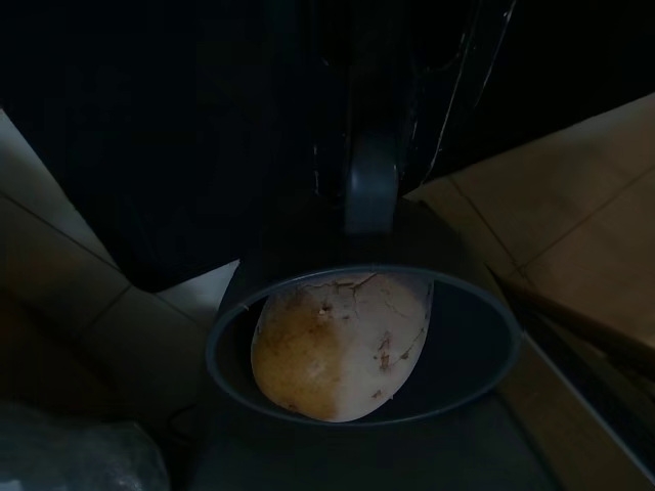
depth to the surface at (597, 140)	0.812 m
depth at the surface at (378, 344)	0.111 m
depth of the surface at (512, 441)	0.313 m
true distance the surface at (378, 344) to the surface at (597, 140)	0.917 m
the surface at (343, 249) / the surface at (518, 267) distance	0.918 m
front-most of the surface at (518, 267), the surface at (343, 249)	the surface at (343, 249)
